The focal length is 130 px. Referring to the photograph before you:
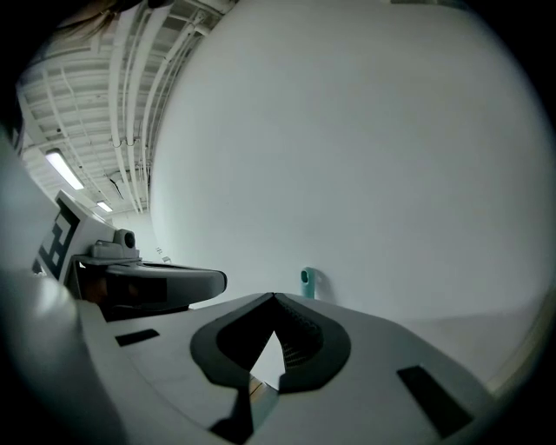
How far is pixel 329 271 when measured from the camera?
0.193 m

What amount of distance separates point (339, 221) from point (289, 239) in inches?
3.55

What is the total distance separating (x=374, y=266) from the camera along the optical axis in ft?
0.493

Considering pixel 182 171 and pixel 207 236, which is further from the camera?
pixel 182 171

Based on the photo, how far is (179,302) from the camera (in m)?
0.081

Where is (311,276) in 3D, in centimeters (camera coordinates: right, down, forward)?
(5.6, 8.7, 20.6)

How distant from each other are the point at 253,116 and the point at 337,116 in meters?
0.168

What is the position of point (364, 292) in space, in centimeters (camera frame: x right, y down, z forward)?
(13.0, 10.2, 16.3)

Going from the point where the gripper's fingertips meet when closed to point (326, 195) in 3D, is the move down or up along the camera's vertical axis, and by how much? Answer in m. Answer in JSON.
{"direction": "up", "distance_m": 0.094}

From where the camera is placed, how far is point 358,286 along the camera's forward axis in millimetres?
168

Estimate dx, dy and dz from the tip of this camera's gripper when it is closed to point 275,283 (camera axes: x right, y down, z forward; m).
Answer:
(0.003, 0.076, 0.164)

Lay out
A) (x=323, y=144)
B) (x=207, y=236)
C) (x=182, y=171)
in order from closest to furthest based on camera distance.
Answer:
(x=323, y=144)
(x=207, y=236)
(x=182, y=171)

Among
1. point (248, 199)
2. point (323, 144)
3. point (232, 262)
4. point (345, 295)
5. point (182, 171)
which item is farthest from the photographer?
point (182, 171)

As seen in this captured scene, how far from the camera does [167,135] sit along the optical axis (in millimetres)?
691

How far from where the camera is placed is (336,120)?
14.1cm

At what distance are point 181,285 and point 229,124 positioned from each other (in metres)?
0.342

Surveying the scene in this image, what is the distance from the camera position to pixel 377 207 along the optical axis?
0.453 ft

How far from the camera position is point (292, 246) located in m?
0.227

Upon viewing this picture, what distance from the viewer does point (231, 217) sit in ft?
1.047

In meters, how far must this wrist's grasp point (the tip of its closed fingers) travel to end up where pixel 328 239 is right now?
0.118

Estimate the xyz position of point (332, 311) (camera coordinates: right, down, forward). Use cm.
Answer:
(3.0, 4.8, 6.1)

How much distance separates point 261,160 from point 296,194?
98 millimetres

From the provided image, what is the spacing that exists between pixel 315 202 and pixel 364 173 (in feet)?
0.251

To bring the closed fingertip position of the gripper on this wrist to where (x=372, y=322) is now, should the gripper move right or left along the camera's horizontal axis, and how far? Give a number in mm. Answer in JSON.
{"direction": "right", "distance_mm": 52}

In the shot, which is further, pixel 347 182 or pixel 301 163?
pixel 301 163

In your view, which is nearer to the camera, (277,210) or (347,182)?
(347,182)

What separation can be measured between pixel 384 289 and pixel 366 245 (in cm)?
7.4
